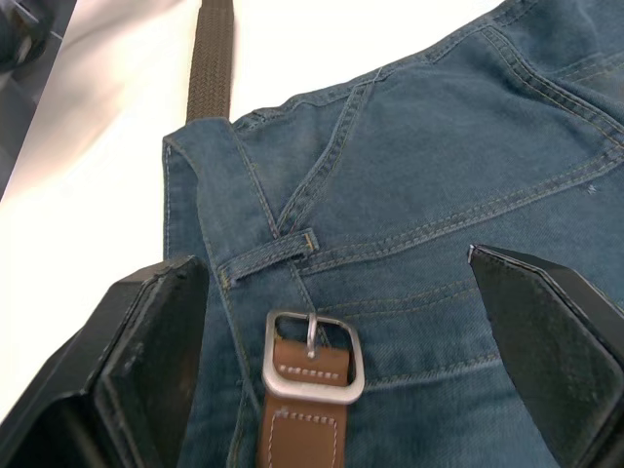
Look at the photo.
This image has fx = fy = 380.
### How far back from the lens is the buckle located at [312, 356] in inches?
6

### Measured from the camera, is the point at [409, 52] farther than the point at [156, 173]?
yes

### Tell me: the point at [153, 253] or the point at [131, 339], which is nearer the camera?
point at [131, 339]

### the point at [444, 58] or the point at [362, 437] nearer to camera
point at [362, 437]

